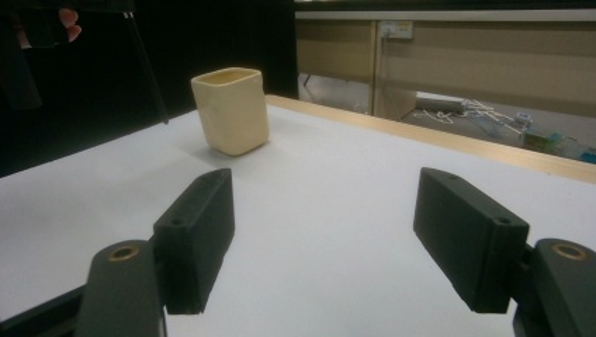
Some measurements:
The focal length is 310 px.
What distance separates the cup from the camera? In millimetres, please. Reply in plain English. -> It's 395 mm away.
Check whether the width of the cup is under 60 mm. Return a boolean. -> false
